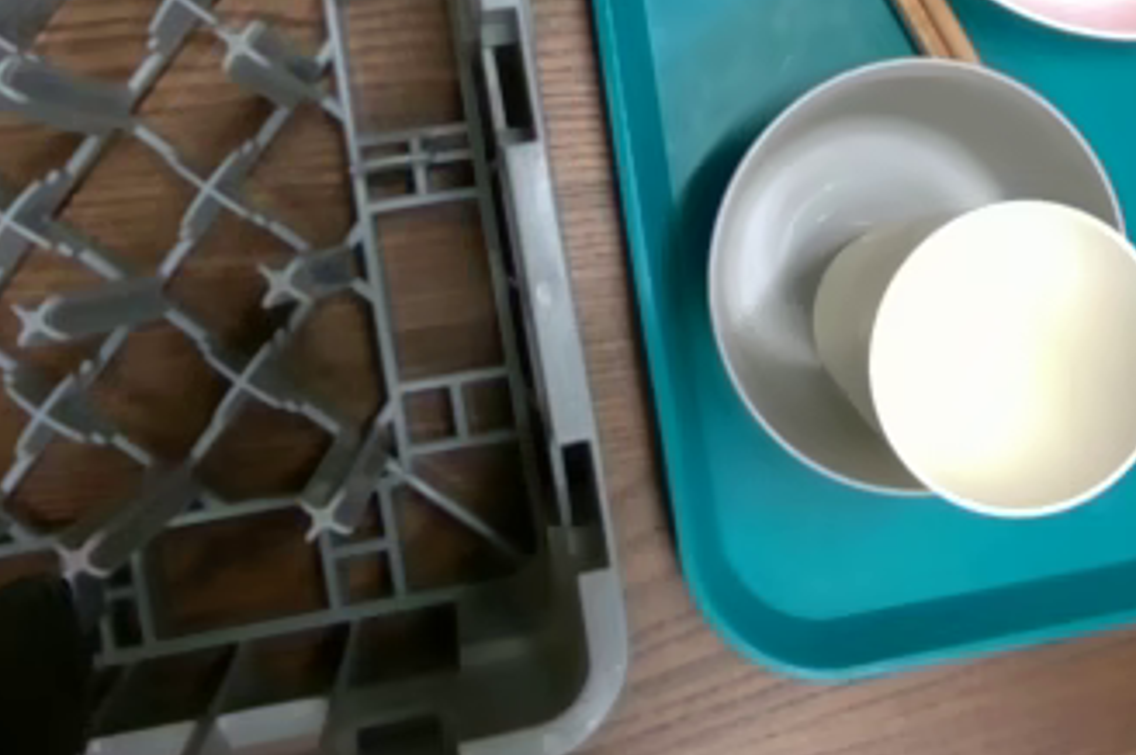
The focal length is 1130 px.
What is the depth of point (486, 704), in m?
0.260
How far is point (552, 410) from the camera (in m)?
0.244
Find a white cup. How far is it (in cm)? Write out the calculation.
Position in the image: (992, 323)
Edges: (888, 441), (1125, 244)
Apparent span = √((1125 - 888)² + (441 - 244)²) = 308 px
Actual span ≈ 7.4 cm
Depth = focal length × actual span / apparent span = 1130 × 7.4 / 308 = 27.1 cm
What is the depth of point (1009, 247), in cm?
26.6
